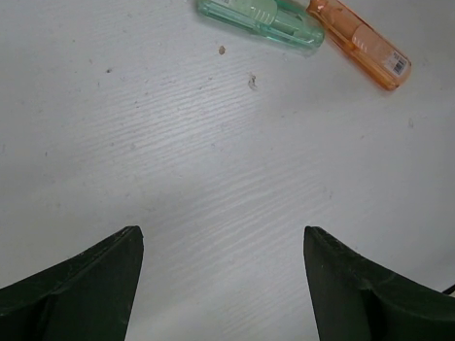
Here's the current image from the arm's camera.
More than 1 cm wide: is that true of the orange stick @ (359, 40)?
Yes.
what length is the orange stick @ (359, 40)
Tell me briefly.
8.4 cm.
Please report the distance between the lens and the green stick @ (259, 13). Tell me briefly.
Its depth is about 23.5 cm.
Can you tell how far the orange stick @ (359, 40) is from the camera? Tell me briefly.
About 25.3 cm.
